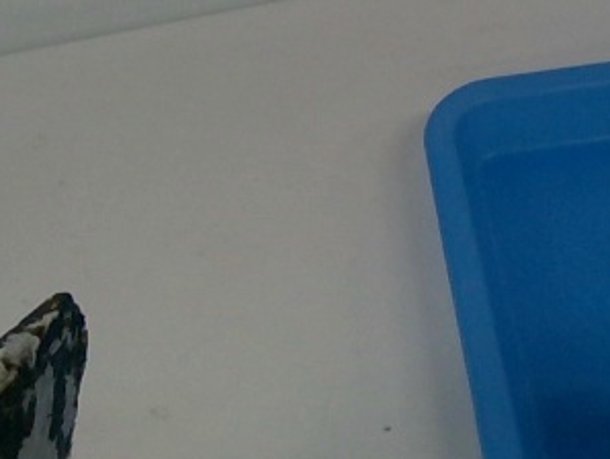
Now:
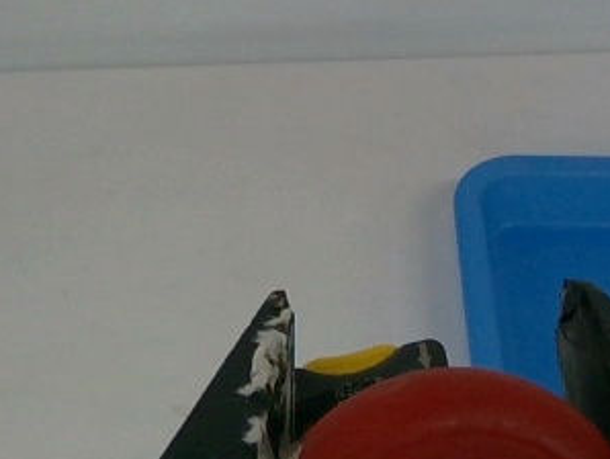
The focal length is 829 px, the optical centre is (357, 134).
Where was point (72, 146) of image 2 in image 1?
[18, 137]
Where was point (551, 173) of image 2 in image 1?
[529, 92]
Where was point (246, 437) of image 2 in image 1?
on the gripper
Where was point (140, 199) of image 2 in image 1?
[94, 185]
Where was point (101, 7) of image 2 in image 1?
out of view
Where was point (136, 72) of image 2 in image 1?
[78, 46]
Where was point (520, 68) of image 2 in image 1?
out of view
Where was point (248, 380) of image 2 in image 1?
on the gripper
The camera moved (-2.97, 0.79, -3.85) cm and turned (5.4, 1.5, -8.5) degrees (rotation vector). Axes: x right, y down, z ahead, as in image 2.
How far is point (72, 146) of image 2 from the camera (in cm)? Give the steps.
Match in image 1: (18, 137)
Lens distortion: small
Without the rotation = (18, 137) rotated by (-5.4, -1.5, 8.5) degrees = (-11, 163)
Disparity in x = -11 - 72 = -83 px
Pixels from centre = -11 - 357 = -368 px
Depth = (focal length * move right - pixels from centre * move ahead) / disparity = (829 * (-2.97) - (-368) * (-3.85)) / (-83) = (-2462.13 - 1416.8) / (-83) = -3878.93 / (-83) = 46.7 cm
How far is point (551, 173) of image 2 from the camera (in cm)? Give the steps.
Match in image 1: (529, 92)
Lens distortion: small
Without the rotation = (529, 92) rotated by (-5.4, -1.5, 8.5) degrees = (505, 194)
Disparity in x = 505 - 551 = -46 px
Pixels from centre = 505 - 357 = 148 px
Depth = (focal length * move right - pixels from centre * move ahead) / disparity = (829 * (-2.97) - 148 * (-3.85)) / (-46) = (-2462.13 - (-569.8)) / (-46) = -1892.33 / (-46) = 41.1 cm
